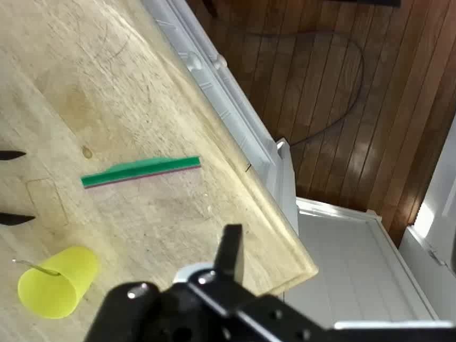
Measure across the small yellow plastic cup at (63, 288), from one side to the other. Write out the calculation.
True span ≈ 7.3 cm
Edge pixels: (47, 259), (75, 308)
Apparent span = √((75 - 47)² + (308 - 259)²) = 56 px
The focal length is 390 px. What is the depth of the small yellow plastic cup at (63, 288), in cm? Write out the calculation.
Distance from the camera = focal length × true span / apparent span = 390 × 7.3 / 56 = 50.8 cm
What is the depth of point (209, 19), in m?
1.33
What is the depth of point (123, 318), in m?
0.10
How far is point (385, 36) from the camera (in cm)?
132.8
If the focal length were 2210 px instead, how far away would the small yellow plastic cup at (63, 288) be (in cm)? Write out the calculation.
Distance from the camera = focal length × true span / apparent span = 2210 × 7.3 / 56 = 288.1 cm
